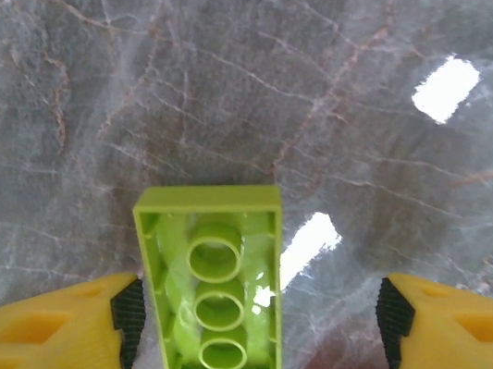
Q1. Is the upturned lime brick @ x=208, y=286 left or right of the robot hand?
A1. left

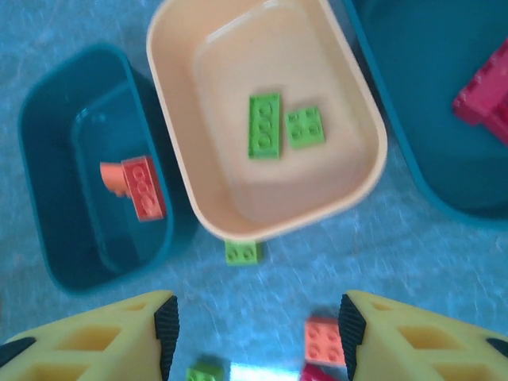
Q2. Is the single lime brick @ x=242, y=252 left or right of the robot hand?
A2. left

